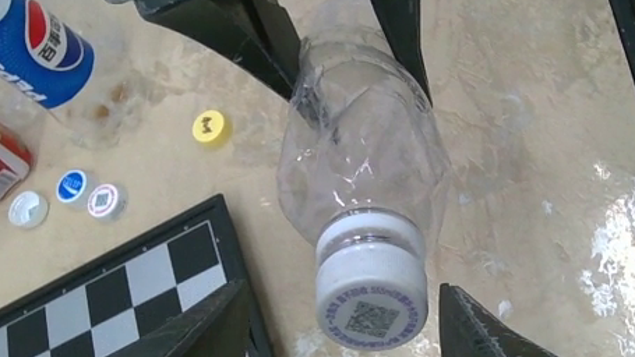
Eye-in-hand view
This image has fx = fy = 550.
The way the white cap seen at (373, 280) must go, vertically in the frame, to land at the yellow cap seen at (212, 128) is up.
In image terms, the vertical direction the chessboard seen at (113, 301) must move to reach the yellow cap seen at (212, 128) is up.
Taking the white cap seen at (373, 280) as reference, the chessboard seen at (113, 301) appears on the left side in the photo.
Since the white cap seen at (373, 280) won't move, the yellow cap seen at (212, 128) must go to the right in the image to meet it.
